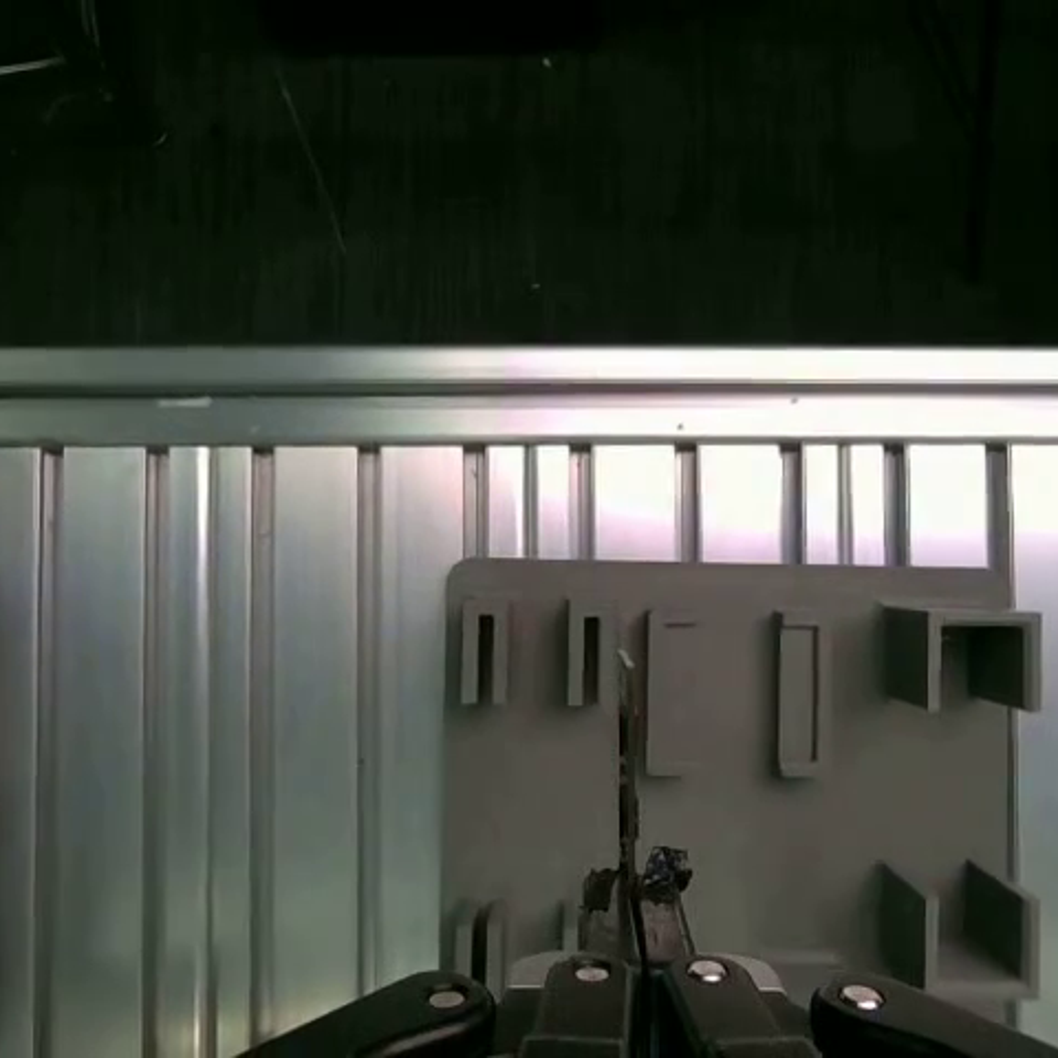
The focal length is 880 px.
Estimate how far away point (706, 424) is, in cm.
32.9
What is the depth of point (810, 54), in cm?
112.5
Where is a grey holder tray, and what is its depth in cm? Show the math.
Location: (832, 706)
Endpoints: (446, 778), (1011, 789)
Apparent size = √((1011 - 446)² + (789 - 778)²) = 565 px
Real size ≈ 20.7 cm
Distance from the camera = focal length · real size / apparent size = 880 · 20.7 / 565 = 32.2 cm
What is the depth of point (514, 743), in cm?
31.8
